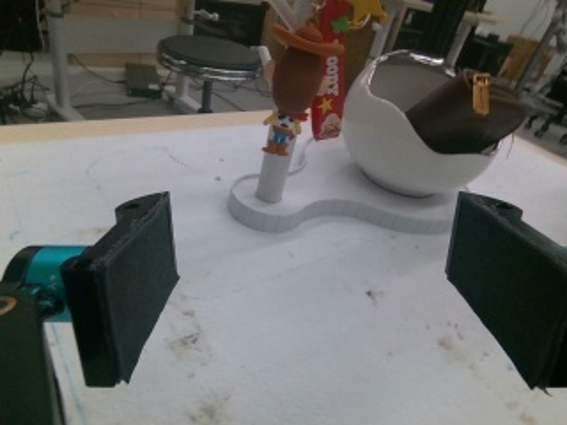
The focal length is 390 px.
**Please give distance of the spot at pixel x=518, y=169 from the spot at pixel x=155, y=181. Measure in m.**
0.47 metres.

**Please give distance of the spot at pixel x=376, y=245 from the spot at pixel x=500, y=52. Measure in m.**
4.07 metres.

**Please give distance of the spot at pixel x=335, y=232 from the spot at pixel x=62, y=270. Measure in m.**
0.24 metres.

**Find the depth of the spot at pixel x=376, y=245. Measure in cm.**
30 centimetres.

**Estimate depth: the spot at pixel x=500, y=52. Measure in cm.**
355 centimetres.

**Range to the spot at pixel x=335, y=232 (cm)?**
30 centimetres.

